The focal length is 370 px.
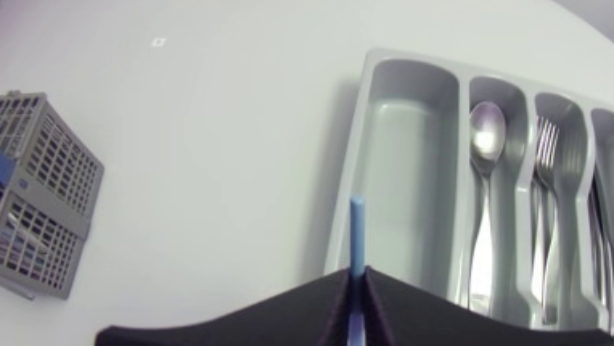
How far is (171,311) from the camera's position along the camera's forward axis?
274 mm

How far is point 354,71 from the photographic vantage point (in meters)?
0.38

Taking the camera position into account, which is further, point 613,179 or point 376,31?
point 376,31

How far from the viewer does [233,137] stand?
0.35m

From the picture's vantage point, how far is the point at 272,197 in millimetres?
315

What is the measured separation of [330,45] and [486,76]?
0.594 feet

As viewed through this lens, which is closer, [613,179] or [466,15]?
[613,179]

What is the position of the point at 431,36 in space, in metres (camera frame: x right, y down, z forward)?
(0.145, -0.166, 0.399)

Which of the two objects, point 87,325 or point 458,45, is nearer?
point 87,325

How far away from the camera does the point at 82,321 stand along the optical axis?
0.892 ft

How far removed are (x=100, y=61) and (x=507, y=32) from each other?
544 millimetres

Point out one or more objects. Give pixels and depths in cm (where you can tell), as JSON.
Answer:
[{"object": "spoon", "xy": [486, 135], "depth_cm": 30.5}, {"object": "stick", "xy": [356, 232]}]

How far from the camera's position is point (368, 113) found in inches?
11.92

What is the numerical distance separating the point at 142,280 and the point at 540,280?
0.34 metres

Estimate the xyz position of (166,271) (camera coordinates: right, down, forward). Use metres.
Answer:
(-0.123, 0.082, 0.291)

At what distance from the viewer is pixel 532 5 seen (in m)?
0.43

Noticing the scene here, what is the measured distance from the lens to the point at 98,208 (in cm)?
32.5

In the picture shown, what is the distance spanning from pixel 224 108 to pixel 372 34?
19.0 centimetres
